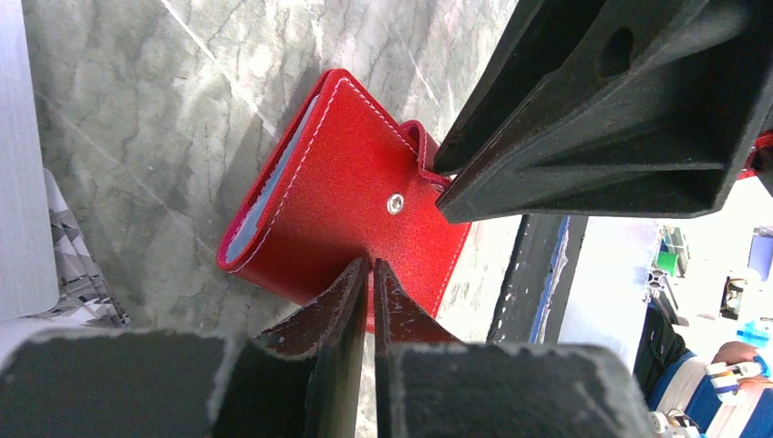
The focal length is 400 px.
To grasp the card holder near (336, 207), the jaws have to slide left.
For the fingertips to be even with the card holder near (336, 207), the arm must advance 0.9 centimeters.
